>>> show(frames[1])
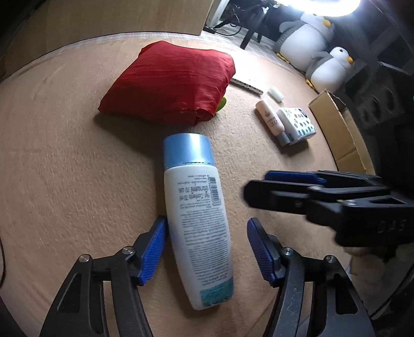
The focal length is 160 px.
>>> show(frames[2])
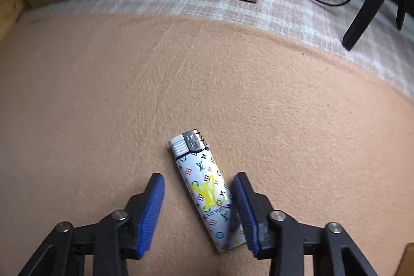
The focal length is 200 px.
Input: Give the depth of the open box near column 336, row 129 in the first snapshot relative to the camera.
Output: about 243 millimetres
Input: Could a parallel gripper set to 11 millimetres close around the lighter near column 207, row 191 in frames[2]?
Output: no
